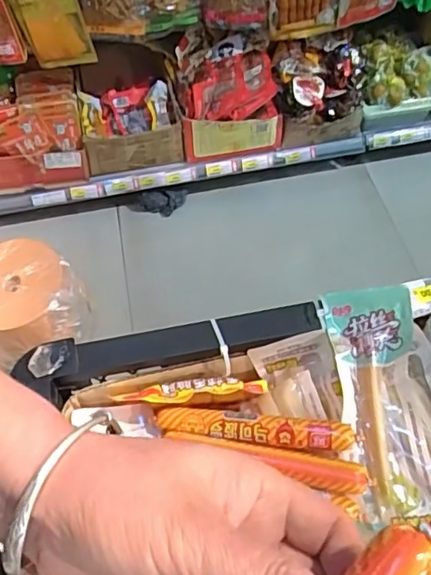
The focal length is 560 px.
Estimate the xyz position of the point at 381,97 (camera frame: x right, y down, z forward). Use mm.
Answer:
(461, -529, 1563)

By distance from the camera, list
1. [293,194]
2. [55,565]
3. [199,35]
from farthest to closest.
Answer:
[293,194], [199,35], [55,565]

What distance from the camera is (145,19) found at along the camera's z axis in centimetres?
137.5

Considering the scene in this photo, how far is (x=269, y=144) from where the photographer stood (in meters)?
1.589

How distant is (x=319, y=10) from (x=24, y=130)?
0.808 meters

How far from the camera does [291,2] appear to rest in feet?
4.563

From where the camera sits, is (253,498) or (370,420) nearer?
(253,498)

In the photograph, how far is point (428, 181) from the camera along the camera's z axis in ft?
5.725

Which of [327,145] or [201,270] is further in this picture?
[201,270]

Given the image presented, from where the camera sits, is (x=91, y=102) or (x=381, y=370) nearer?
(x=381, y=370)

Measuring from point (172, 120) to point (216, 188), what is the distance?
247 mm

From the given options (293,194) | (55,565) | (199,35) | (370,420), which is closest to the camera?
(55,565)

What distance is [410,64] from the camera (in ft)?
5.235

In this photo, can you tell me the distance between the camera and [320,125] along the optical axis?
1.560 metres

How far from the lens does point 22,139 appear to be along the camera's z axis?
1.429 m

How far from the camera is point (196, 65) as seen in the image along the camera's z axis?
1536mm

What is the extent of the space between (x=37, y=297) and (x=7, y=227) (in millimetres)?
458

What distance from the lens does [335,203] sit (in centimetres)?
177.6

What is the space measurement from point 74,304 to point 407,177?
1.106 metres

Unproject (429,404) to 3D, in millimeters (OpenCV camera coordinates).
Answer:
(179, 97, 474)

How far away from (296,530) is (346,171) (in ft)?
5.340

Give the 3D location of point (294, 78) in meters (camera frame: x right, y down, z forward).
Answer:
(0.212, -0.561, 1.501)

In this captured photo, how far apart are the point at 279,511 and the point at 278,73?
1.484 metres
